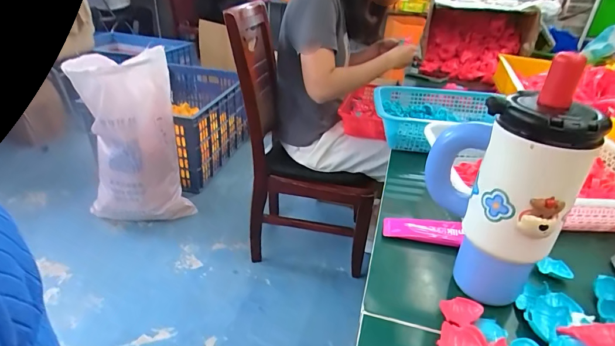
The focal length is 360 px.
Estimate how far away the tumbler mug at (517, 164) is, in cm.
42.1
